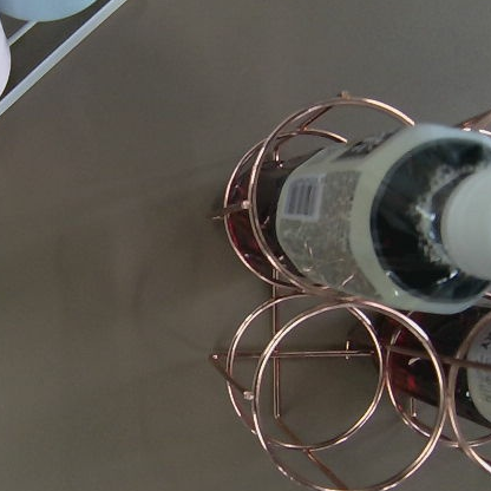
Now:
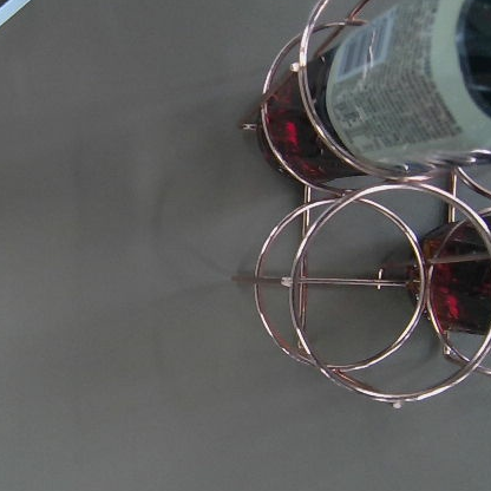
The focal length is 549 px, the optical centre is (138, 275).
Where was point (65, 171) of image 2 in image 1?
[48, 265]
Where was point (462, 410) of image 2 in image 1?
[430, 466]
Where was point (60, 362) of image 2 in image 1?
[53, 442]
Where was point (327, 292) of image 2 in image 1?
[299, 363]
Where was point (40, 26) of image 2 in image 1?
[18, 131]
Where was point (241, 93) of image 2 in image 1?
[209, 184]
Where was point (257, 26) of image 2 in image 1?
[221, 120]
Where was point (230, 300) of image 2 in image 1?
[209, 376]
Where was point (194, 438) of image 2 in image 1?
out of view
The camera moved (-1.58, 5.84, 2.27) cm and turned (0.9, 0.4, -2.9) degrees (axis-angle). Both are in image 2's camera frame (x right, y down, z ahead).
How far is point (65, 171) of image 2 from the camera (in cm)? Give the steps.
In image 1: (48, 265)
Lens distortion: small
Without the rotation = (48, 265) rotated by (-0.9, -0.4, 2.9) degrees = (44, 269)
Parallax in y = 269 - 171 = 98 px
Pixels from centre = 269 - 275 = -6 px
Depth = (focal length * move down - pixels from centre * move ahead) / parallax = (549 * 5.84 - (-6) * 2.27) / 98 = (3206.16 - (-13.62)) / 98 = 3219.78 / 98 = 32.9 cm
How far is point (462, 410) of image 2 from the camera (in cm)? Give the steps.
In image 1: (430, 466)
Lens distortion: small
Without the rotation = (430, 466) rotated by (-0.9, -0.4, 2.9) degrees = (417, 490)
Parallax in y = 490 - 410 = 80 px
Pixels from centre = 490 - 275 = 215 px
Depth = (focal length * move down - pixels from centre * move ahead) / parallax = (549 * 5.84 - 215 * 2.27) / 80 = (3206.16 - 488.05) / 80 = 2718.11 / 80 = 34.0 cm
